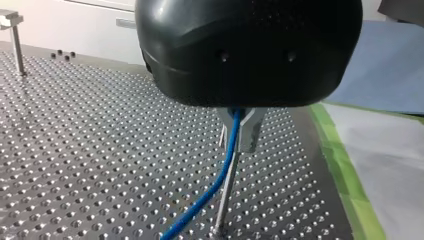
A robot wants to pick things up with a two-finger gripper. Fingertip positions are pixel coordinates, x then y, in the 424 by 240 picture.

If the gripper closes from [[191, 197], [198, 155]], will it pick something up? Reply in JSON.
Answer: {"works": false, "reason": "misses"}

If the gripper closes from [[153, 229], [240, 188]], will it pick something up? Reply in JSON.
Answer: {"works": true}

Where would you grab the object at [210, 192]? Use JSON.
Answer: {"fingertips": [[187, 188], [218, 225]]}

